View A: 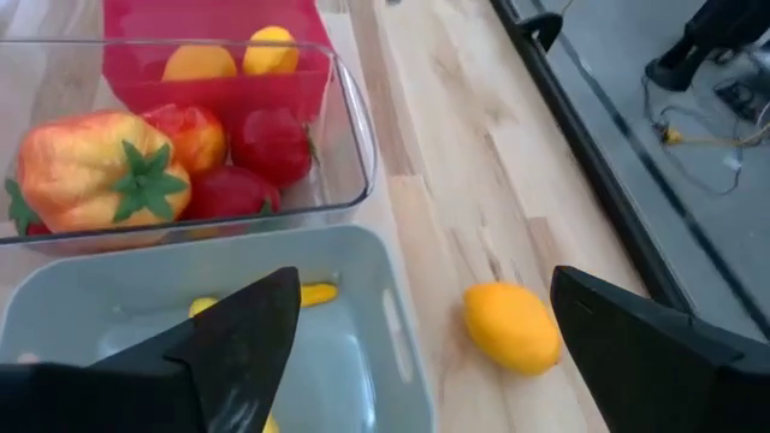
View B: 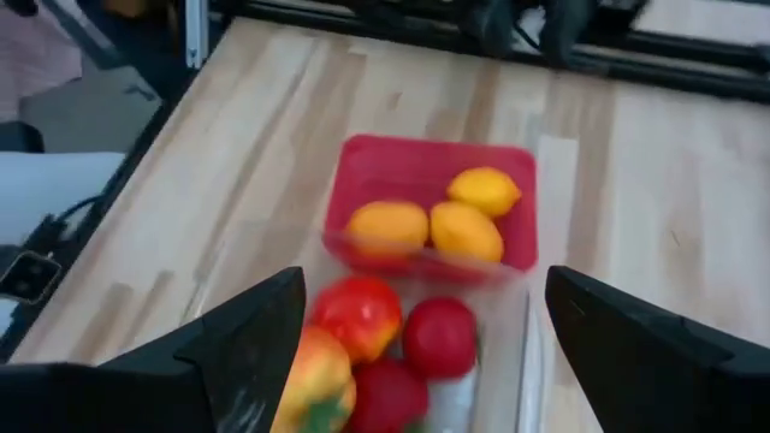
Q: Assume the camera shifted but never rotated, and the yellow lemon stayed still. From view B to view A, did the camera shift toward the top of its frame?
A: yes
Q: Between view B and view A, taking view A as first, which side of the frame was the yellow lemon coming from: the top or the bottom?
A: the bottom
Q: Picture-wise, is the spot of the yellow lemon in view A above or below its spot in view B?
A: below
